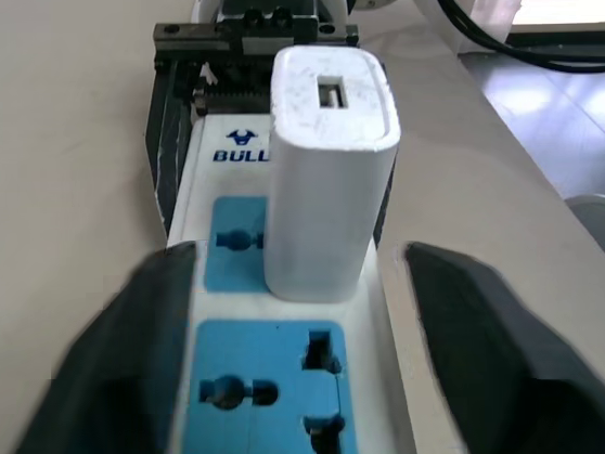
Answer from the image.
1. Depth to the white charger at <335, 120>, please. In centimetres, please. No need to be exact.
8 centimetres
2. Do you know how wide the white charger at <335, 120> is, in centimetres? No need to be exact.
2 centimetres
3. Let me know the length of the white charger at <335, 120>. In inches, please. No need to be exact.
2 inches
